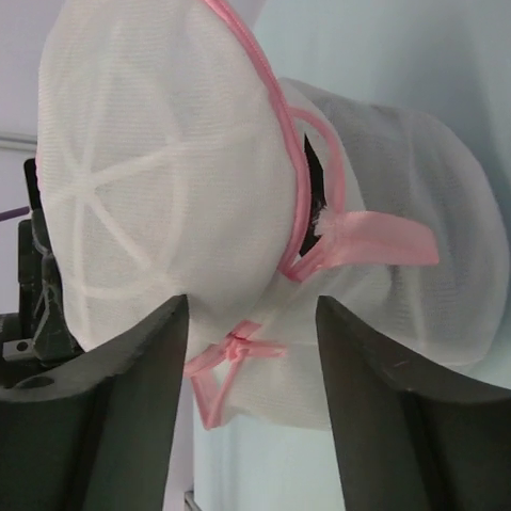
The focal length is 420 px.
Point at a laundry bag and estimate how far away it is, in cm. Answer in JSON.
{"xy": [223, 185], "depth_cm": 13.1}
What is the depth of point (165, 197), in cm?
13.6
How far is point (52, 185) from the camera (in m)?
0.161
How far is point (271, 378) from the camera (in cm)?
16.0
